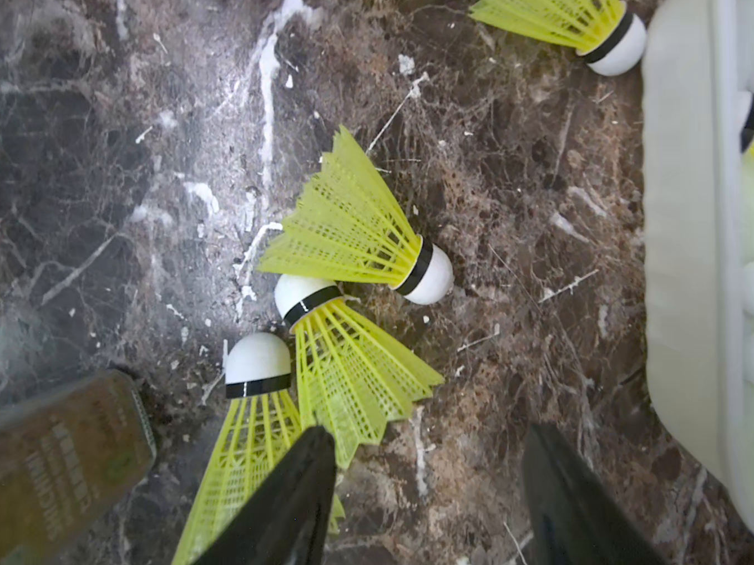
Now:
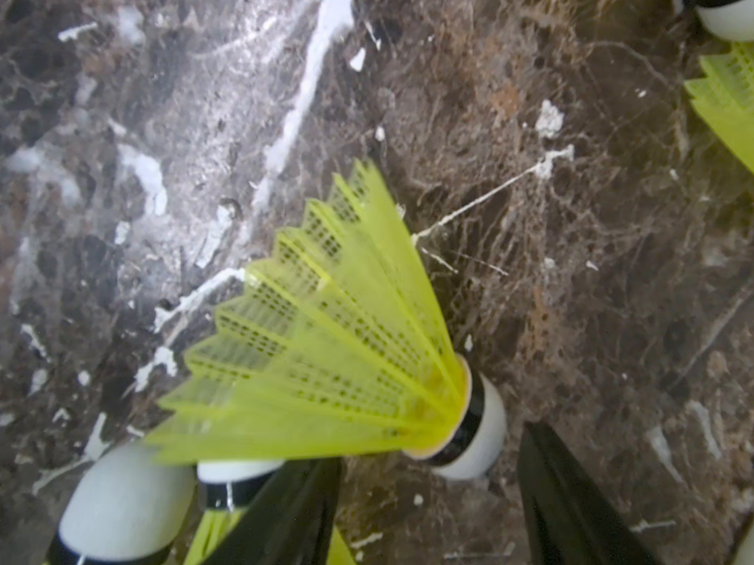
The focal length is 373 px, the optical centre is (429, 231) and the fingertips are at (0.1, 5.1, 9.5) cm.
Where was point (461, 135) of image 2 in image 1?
[361, 95]
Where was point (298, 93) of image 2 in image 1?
[265, 114]
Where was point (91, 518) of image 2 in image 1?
[239, 365]
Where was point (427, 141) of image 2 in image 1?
[343, 107]
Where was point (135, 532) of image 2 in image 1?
[264, 364]
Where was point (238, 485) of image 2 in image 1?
[306, 300]
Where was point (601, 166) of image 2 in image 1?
[447, 75]
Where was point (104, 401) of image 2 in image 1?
[223, 332]
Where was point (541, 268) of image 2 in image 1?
[439, 147]
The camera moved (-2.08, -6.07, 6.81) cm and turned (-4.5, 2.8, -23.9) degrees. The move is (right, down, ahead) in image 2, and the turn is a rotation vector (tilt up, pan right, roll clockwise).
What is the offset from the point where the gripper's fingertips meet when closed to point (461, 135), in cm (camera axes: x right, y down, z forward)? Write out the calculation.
Same point in image 1: (361, 95)
Lens distortion: small, but non-square pixels can throw off triangulation
Estimated depth ~ 10.9 cm
Right of the camera ~ 0.9 cm
Down from the camera ~ -2.6 cm
From the fingertips = (right, down, depth) - fingertips = (0.9, -2.6, 10.9) - (0.1, 5.1, 9.5) = (0.8, -7.7, 1.4) cm
Between the fingers? no
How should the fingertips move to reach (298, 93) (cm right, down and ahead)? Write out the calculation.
Same point in image 1: (265, 114)
Lens distortion: small
With the camera's turn undone = (265, 114) rotated by (4.5, -2.8, 23.9) degrees = (309, 15)
Shift in y = 15 - 93 = -78 px
Pixels from centre = 15 - 231 = -216 px
Depth = (focal length * move down - pixels from centre * move ahead) / shift = (373 * (-6.07) - (-216) * 6.81) / (-78) = (-2264.11 - (-1470.96)) / (-78) = -793.15 / (-78) = 10.2 cm
Right of the camera ~ -3.6 cm
Down from the camera ~ -3.5 cm
From the fingertips = (right, down, depth) - fingertips = (-3.6, -3.5, 10.2) - (0.1, 5.1, 9.5) = (-3.7, -8.6, 0.7) cm
Between the fingers? no
